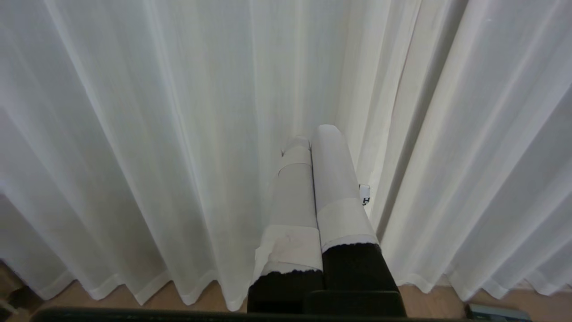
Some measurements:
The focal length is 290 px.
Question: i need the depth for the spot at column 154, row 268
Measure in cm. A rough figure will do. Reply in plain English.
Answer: The spot at column 154, row 268 lies at roughly 109 centimetres from the camera.

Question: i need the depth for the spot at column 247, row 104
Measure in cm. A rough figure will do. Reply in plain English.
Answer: The spot at column 247, row 104 lies at roughly 61 centimetres from the camera.

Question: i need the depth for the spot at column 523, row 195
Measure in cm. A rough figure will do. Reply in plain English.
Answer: The spot at column 523, row 195 lies at roughly 81 centimetres from the camera.

